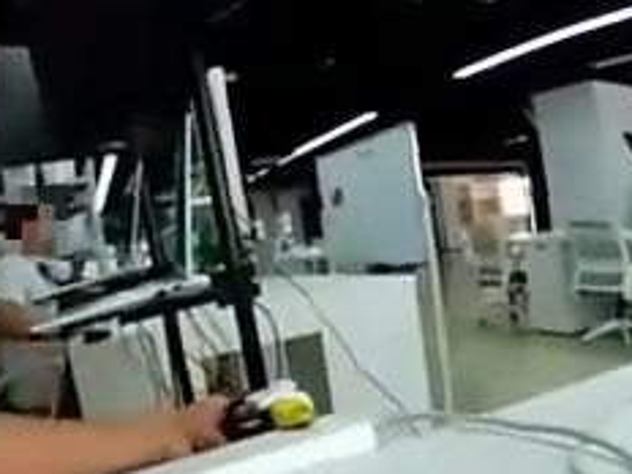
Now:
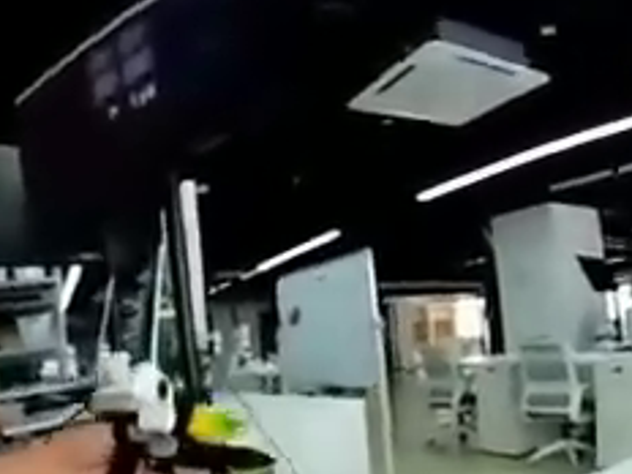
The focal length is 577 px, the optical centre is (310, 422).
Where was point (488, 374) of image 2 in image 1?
[538, 251]
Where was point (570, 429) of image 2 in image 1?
[624, 308]
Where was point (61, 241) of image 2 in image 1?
[82, 134]
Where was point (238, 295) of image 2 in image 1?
[277, 182]
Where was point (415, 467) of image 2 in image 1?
[468, 345]
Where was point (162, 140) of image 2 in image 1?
[179, 17]
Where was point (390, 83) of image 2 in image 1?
out of view
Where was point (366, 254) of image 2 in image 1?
[408, 130]
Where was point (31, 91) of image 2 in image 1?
out of view
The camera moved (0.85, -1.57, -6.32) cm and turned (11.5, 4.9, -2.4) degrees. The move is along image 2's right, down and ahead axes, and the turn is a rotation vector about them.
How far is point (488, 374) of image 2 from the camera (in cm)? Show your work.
In image 1: (538, 251)
Lens distortion: too large to triangulate
Depth by eye ≈ 428.3 cm
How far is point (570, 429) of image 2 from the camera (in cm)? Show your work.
In image 1: (624, 308)
Lens distortion: too large to triangulate
Depth by eye ≈ 388.4 cm
